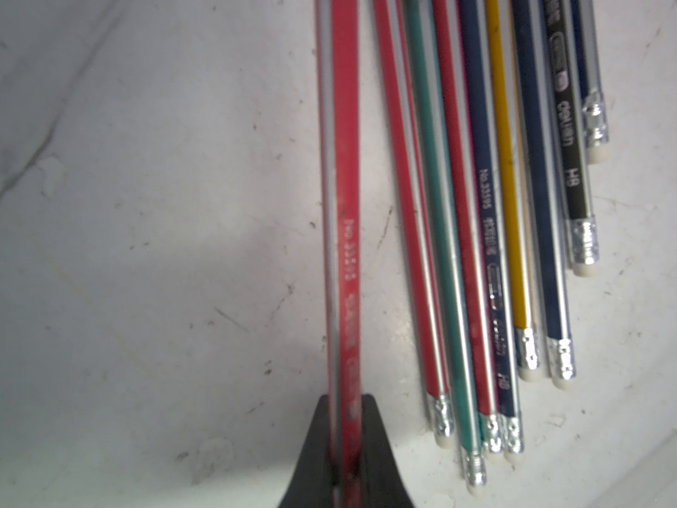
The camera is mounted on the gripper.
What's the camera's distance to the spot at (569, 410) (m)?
approx. 0.109 meters

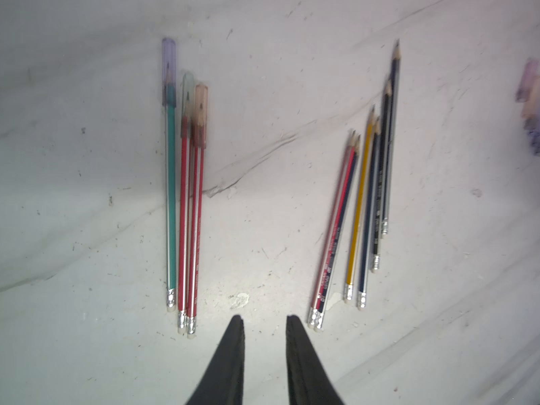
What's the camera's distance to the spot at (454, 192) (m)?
approx. 0.263 meters

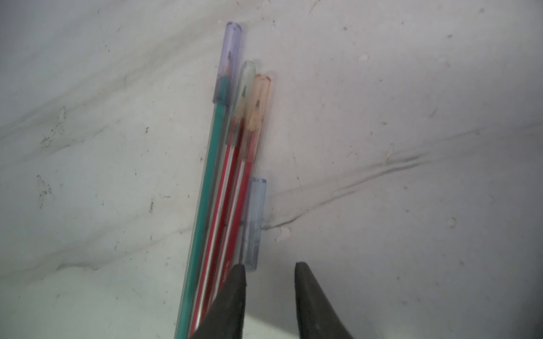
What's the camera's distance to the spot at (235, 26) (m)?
approx. 0.120 meters

